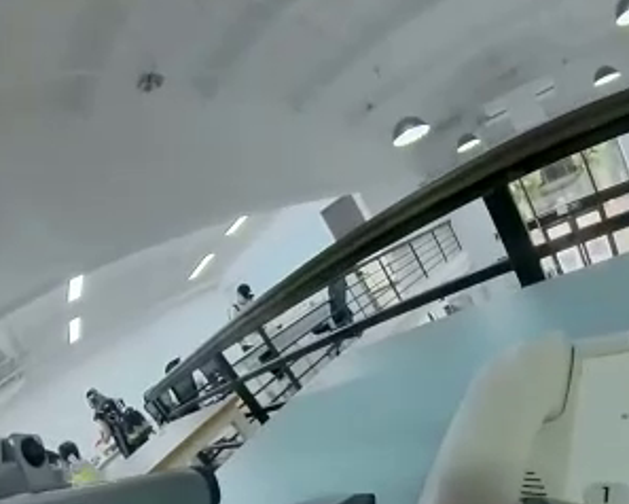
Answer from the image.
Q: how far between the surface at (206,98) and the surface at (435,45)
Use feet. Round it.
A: 10ft
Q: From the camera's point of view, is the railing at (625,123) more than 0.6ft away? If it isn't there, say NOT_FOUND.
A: Yes
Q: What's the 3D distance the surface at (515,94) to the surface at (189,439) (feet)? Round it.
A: 22ft
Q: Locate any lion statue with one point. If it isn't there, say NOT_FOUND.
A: NOT_FOUND
